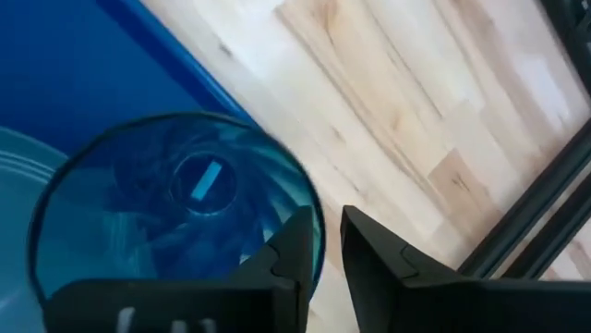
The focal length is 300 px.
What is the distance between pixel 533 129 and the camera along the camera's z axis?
335 mm

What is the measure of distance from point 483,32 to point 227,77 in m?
0.262

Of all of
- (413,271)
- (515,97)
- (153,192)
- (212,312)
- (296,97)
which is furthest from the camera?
(515,97)

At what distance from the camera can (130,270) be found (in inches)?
8.62

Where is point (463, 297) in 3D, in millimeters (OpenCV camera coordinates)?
(21, 17, 39)

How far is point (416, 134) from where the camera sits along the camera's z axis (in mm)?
295

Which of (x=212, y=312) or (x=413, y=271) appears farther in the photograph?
(x=413, y=271)

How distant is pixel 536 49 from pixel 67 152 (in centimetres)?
45.7

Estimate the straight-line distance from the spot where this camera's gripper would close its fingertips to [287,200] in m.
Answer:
0.141

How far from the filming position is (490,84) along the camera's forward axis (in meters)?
0.313

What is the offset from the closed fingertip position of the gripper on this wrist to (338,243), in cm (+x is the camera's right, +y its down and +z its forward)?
(2.8, 5.3, 17.5)

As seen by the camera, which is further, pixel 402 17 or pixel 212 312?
pixel 402 17

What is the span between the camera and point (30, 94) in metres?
0.208

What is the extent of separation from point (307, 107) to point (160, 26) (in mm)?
127

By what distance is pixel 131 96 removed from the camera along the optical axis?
0.225 meters

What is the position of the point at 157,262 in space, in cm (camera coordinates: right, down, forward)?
(-10.5, 7.1, 22.5)

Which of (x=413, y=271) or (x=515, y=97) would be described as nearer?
(x=413, y=271)

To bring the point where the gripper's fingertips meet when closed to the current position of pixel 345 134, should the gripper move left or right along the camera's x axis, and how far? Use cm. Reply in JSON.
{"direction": "right", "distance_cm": 3.3}

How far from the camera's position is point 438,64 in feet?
0.965

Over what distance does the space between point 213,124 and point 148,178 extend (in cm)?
6.3

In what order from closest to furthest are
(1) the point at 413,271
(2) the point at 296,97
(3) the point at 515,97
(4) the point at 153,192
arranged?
(1) the point at 413,271 < (4) the point at 153,192 < (2) the point at 296,97 < (3) the point at 515,97

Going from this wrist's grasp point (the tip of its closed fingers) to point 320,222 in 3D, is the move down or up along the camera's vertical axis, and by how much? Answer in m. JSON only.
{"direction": "down", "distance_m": 0.031}

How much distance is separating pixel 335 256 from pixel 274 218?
79 mm

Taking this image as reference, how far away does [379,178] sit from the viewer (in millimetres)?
289

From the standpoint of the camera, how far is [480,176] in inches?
12.66

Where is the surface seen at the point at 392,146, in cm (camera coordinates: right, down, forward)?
(9.2, -2.0, 29.0)
